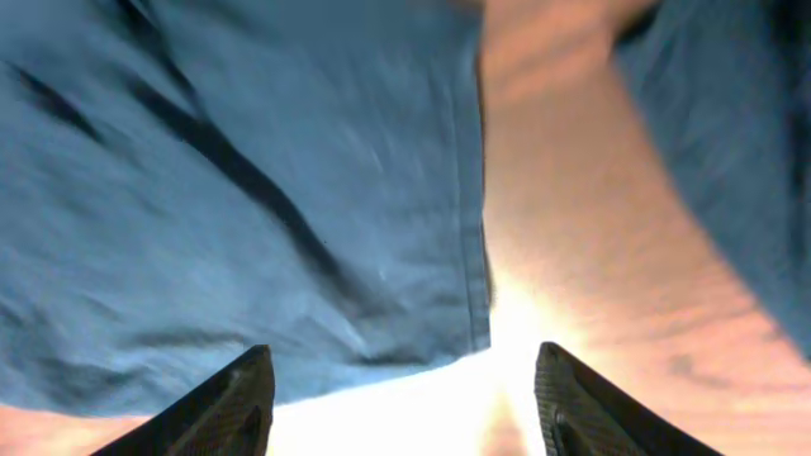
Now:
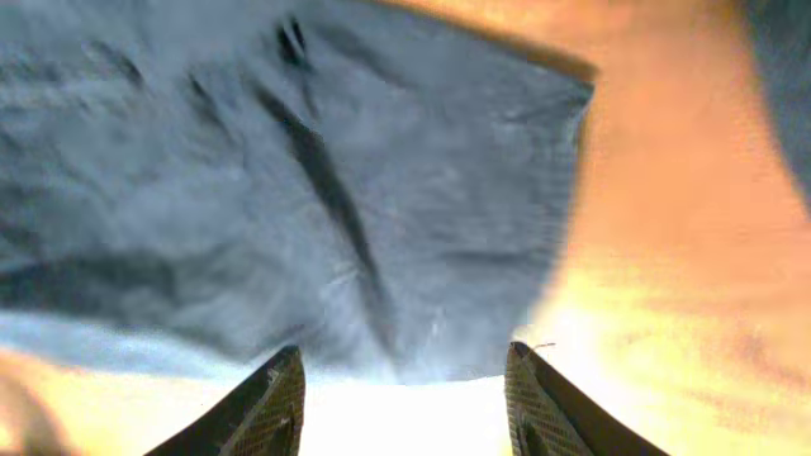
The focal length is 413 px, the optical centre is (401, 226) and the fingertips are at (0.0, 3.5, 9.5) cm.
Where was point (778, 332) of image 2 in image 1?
[707, 349]
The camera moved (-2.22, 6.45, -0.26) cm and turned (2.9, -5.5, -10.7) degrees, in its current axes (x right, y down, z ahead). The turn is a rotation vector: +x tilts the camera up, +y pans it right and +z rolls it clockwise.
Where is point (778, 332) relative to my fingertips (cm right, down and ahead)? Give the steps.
Match in image 1: (707, 349)
Lens distortion: small
Without the rotation = (707, 349) rotated by (-2.9, 5.5, 10.7) degrees = (746, 448)
Shift in y = 448 - 332 = 116 px
Pixels from centre = 448 - 226 = 222 px
Depth = (focal length * move down - pixels from centre * move ahead) / shift = (413 * 6.45 - 222 * (-0.26)) / 116 = (2663.85 - (-57.72)) / 116 = 2721.57 / 116 = 23.5 cm
Right of the camera ≈ 21.7 cm
Down from the camera ≈ 6.1 cm
Offset = (right, down, depth) - fingertips = (21.7, 6.1, 23.5) - (0.0, 3.5, 9.5) = (21.7, 2.6, 14.0) cm
Between the fingers? no
